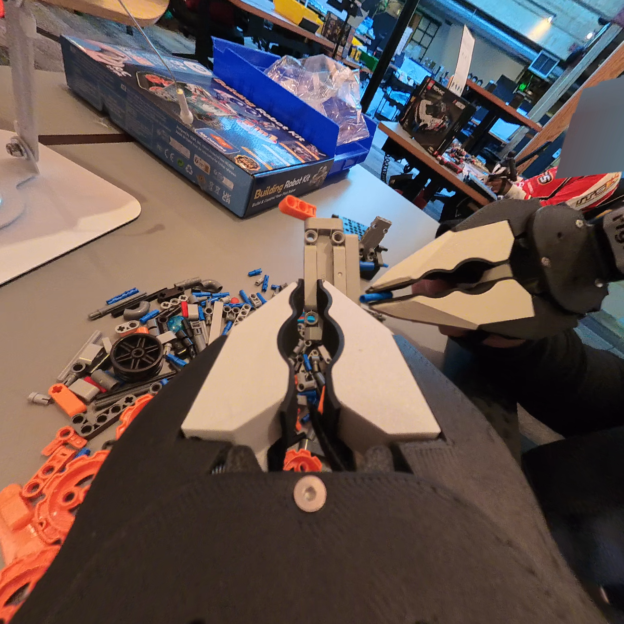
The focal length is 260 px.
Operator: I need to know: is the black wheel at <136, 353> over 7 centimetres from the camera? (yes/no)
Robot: yes
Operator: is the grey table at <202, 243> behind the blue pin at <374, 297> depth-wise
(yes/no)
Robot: yes
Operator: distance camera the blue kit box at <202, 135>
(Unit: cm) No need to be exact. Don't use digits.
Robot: thirty-one centimetres
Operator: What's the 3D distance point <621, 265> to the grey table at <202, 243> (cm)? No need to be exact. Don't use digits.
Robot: thirty-four centimetres
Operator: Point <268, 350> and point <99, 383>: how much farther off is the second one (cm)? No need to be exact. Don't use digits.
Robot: eight centimetres
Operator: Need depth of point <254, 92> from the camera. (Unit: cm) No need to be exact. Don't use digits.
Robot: forty-seven centimetres
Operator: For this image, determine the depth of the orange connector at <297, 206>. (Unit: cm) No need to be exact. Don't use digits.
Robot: fifteen centimetres
